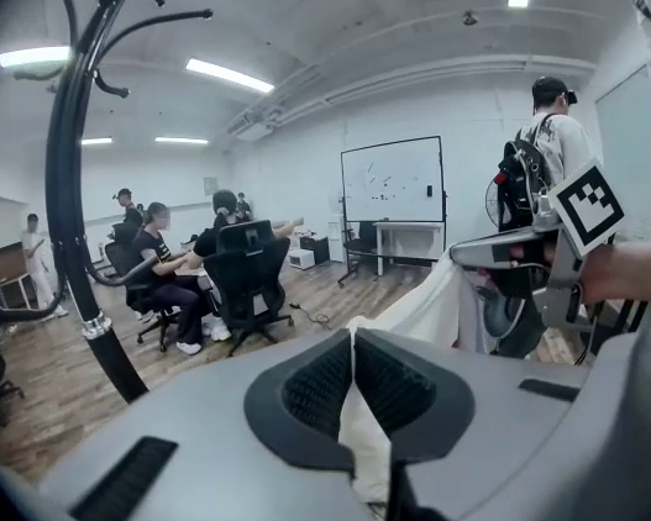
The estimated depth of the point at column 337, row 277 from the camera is 275 centimetres.
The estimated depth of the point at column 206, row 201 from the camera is 490 centimetres.
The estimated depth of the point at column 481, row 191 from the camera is 183 centimetres.
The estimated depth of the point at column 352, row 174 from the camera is 210 centimetres.
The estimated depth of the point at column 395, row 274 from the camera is 256 centimetres.
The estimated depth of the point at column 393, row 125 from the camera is 226 centimetres.
